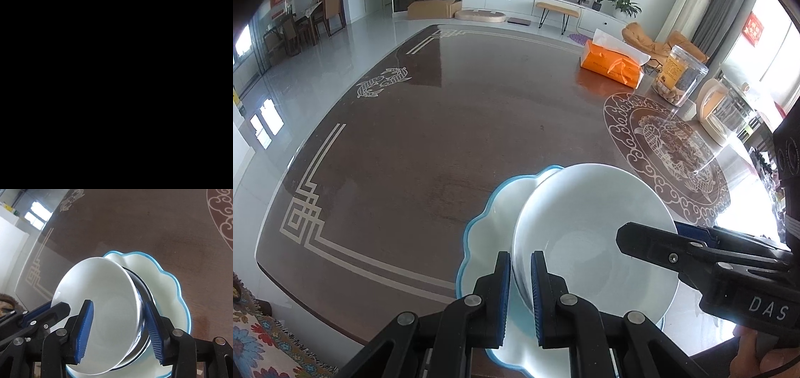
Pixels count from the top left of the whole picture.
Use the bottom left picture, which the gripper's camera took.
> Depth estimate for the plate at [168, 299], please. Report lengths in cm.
14.4 cm
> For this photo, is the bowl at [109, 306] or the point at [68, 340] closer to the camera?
the point at [68, 340]
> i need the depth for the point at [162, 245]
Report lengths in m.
0.213 m
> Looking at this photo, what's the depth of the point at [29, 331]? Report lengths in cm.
11.6 cm
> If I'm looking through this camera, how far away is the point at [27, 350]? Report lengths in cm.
6.8 cm
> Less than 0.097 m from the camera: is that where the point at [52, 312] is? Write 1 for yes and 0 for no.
0
